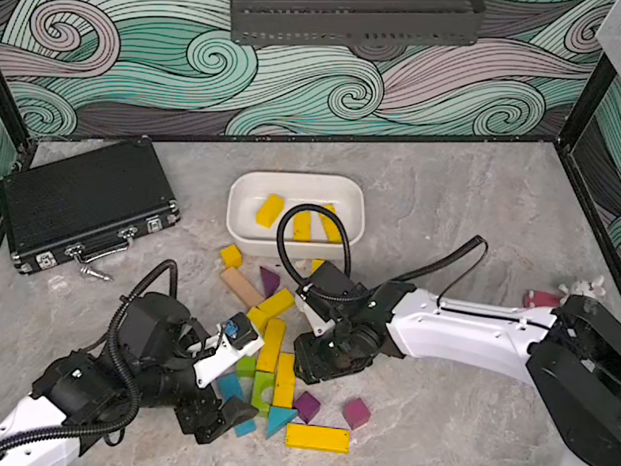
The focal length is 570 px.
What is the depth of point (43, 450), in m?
0.499
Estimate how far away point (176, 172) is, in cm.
119.1
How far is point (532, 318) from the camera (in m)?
0.523
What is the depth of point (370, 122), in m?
1.259
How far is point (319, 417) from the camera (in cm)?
86.6
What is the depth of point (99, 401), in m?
0.542
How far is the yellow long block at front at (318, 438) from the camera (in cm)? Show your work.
Edges: (285, 435), (351, 441)
Physical span ≈ 9.5 cm
Apparent span = sqrt((351 - 285)^2 + (441 - 435)^2) = 66 px
Distance = focal length * physical span / apparent span = 570 * 9.5 / 66 = 82.0 cm
